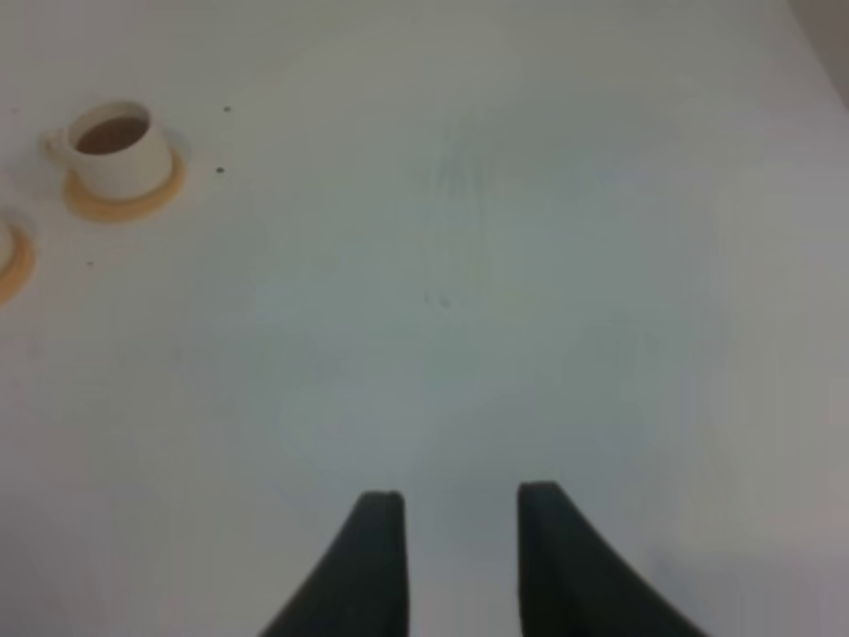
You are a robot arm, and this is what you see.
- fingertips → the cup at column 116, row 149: 44.6 cm
